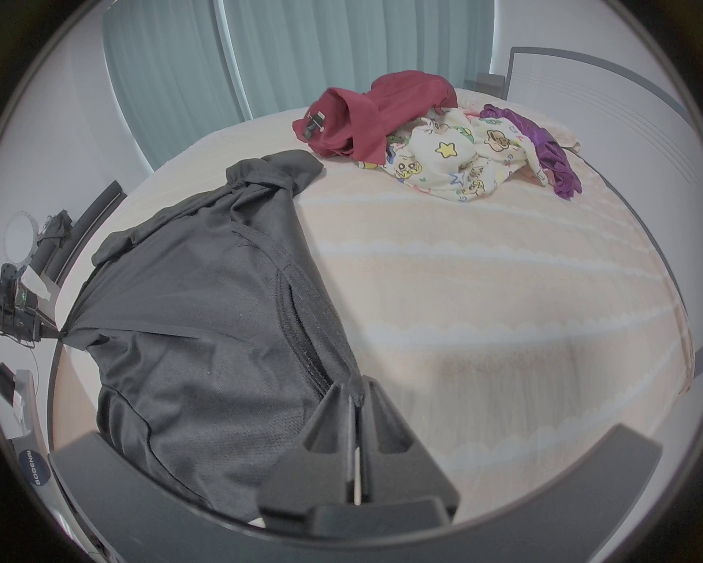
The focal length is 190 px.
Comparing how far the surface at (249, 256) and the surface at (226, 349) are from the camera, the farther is the surface at (249, 256).
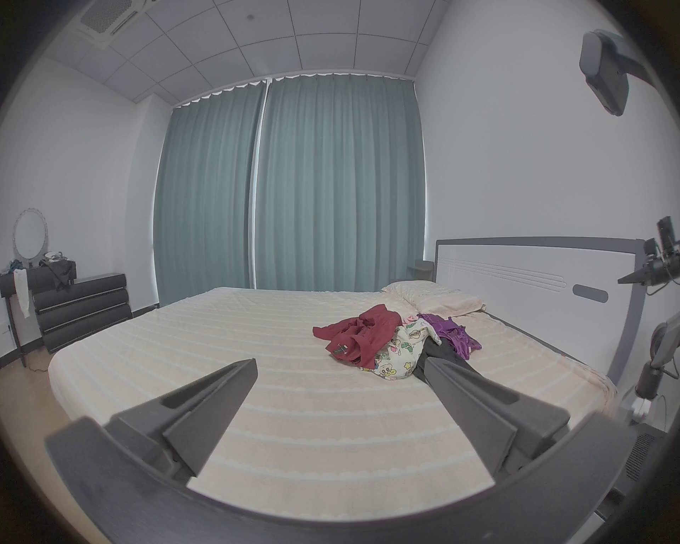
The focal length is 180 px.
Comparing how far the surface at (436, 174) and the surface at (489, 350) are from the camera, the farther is the surface at (436, 174).
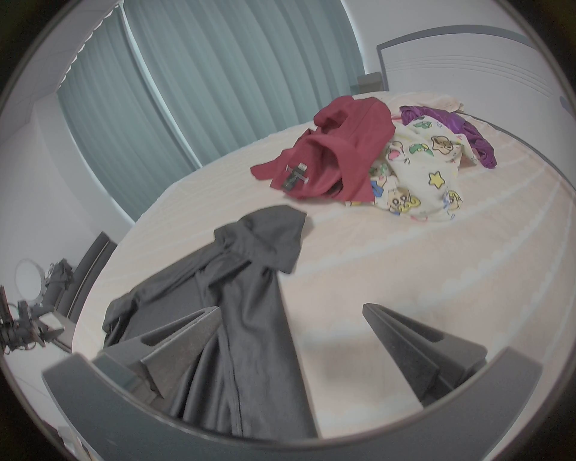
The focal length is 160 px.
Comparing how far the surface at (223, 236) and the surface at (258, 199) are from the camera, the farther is the surface at (258, 199).
